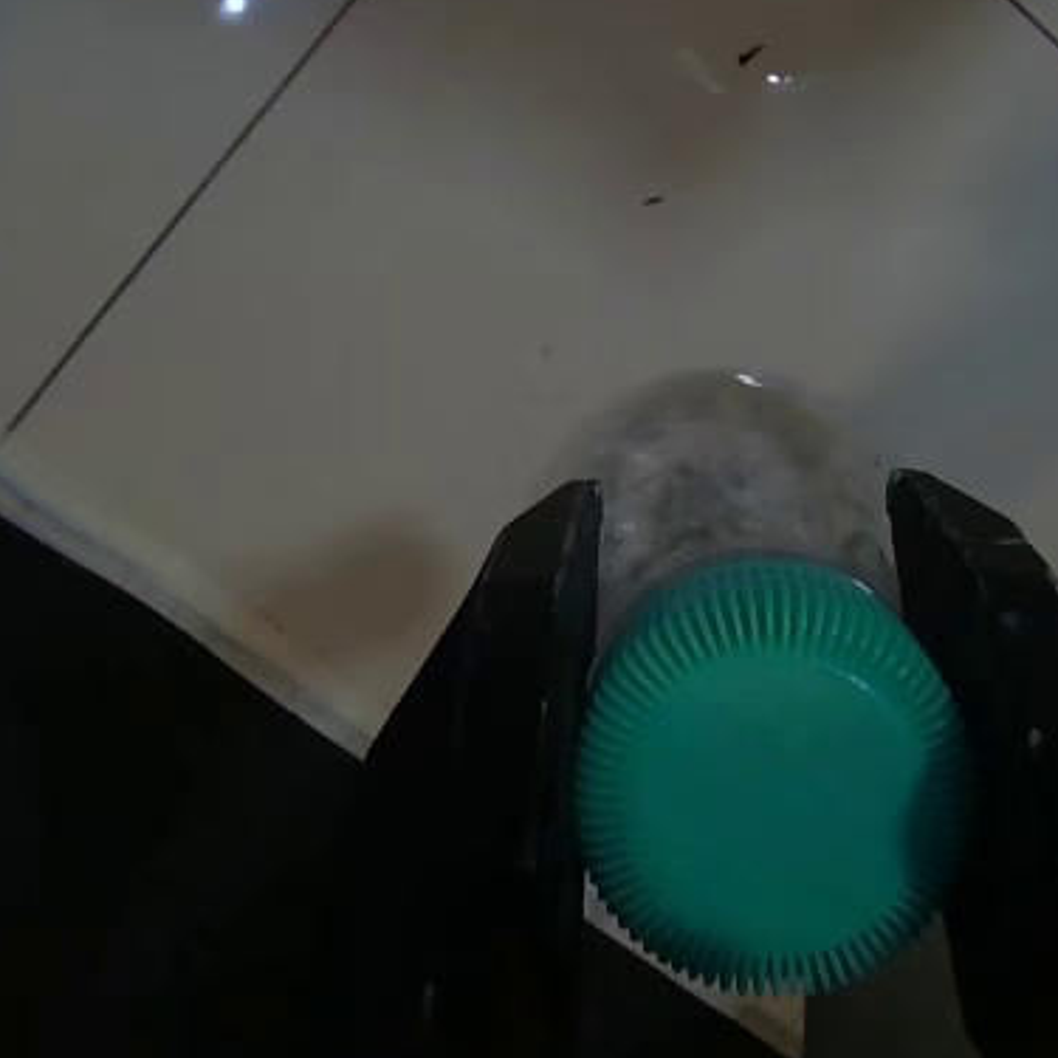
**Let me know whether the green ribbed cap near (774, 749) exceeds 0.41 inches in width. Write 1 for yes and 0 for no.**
1

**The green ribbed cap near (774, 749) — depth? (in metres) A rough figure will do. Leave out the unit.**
0.08

